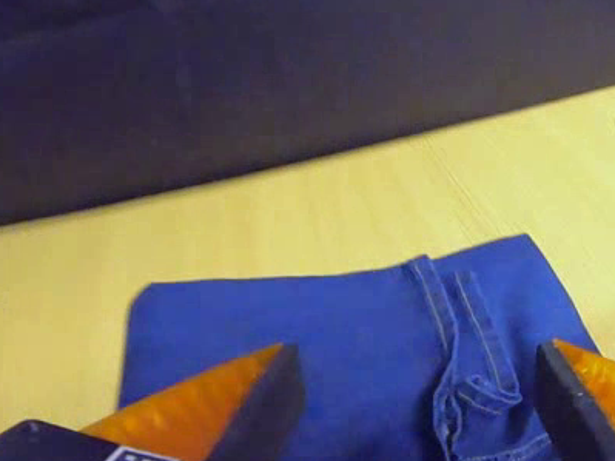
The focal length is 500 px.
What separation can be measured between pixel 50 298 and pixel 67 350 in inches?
3.07

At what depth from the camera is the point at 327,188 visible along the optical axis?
50.5cm

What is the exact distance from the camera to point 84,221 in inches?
20.87

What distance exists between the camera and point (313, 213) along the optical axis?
48.6 cm

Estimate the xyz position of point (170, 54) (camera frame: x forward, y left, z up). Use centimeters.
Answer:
(36.7, 11.7, 15.3)

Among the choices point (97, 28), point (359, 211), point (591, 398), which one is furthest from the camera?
point (359, 211)

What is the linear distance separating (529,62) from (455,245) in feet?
0.777

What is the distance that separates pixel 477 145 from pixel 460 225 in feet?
0.418

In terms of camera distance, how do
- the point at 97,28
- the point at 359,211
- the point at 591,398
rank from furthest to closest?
the point at 359,211, the point at 97,28, the point at 591,398

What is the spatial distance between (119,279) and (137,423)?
0.388 metres

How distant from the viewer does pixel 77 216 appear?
21.05 inches

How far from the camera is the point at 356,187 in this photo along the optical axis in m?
0.499

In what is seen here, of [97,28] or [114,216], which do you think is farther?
[114,216]

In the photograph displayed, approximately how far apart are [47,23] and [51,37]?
14 millimetres

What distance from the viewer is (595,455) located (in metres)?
0.086

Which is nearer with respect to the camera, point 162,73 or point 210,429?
point 210,429

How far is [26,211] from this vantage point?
0.492 metres

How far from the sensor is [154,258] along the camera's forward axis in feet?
1.580

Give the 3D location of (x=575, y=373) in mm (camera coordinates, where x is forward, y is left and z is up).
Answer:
(120, -71, -50)

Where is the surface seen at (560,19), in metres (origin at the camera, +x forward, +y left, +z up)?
(0.399, -0.247, 0.234)

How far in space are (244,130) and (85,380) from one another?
0.993 ft

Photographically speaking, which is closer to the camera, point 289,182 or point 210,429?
point 210,429

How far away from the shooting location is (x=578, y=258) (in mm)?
382
